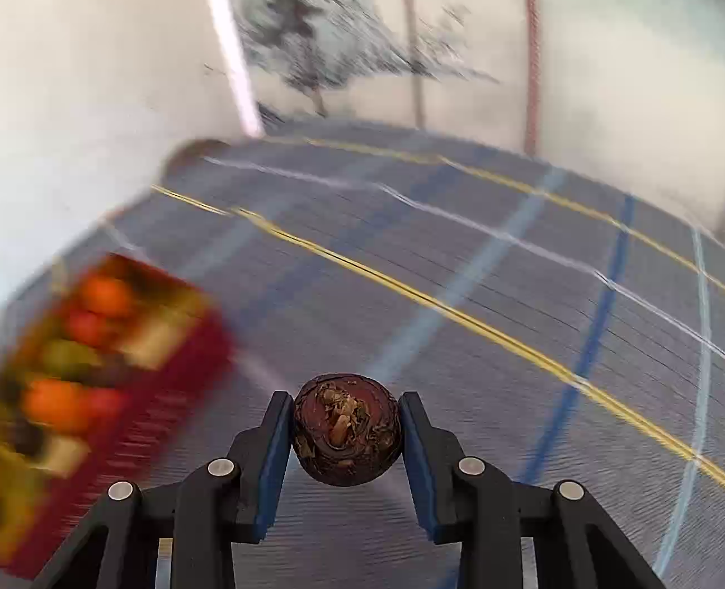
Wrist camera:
Length of the straight line joining the spot at column 184, row 206 and the tray @ column 163, row 432?
A) 7.7 cm B) 71.5 cm C) 34.0 cm D) 16.2 cm
Answer: C
Guess how far the tray @ column 163, row 432 is from the lens.
A) 16.3 cm B) 1.7 cm C) 3.6 cm D) 7.7 cm
Answer: A
Which is farther away in this picture, the dark wrinkled fruit @ column 346, row 429 or the spot at column 507, row 54?
A) the spot at column 507, row 54 B) the dark wrinkled fruit @ column 346, row 429
Answer: A
Give me the range from the camera to the spot at column 599, row 329.
A) 89.6 cm B) 19.5 cm C) 41.8 cm D) 9.1 cm
Answer: B
What depth would a depth sensor at the camera report for the spot at column 184, row 206?
A) 13.7 cm B) 23.7 cm C) 40.9 cm D) 7.9 cm
Answer: C
For this image, determine the depth of the spot at column 436, row 493.
A) 3.8 cm B) 6.7 cm C) 2.2 cm D) 1.2 cm
Answer: B
which one is more distant the spot at column 281, row 376 or the spot at column 347, row 520
A) the spot at column 281, row 376 B) the spot at column 347, row 520
Answer: A
